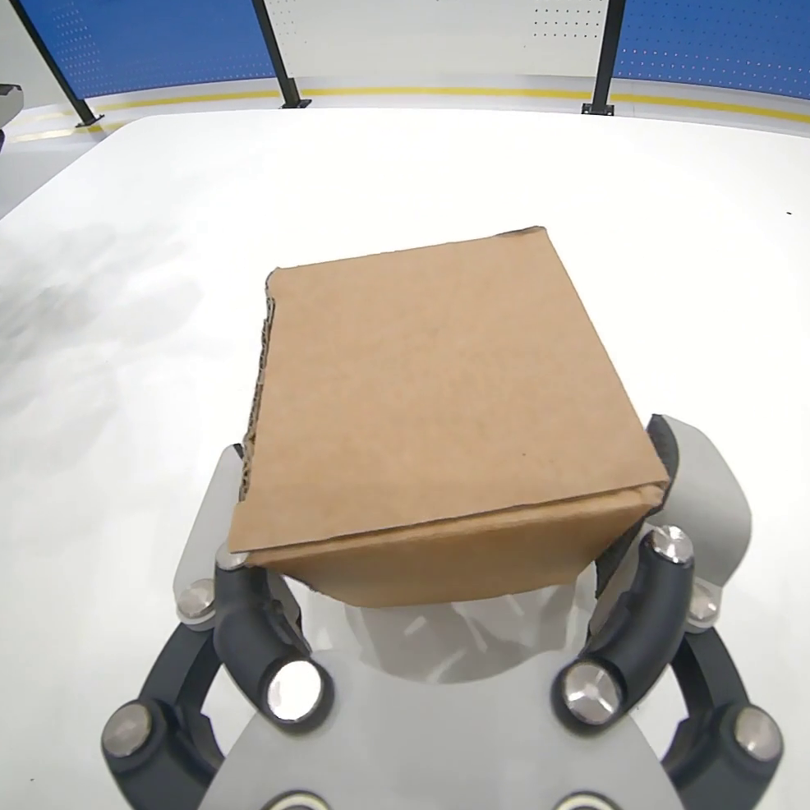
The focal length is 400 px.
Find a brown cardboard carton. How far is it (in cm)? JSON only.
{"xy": [430, 398], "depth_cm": 8.9}
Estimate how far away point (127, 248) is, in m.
0.296
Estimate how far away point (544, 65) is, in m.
1.585
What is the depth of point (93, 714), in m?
0.131
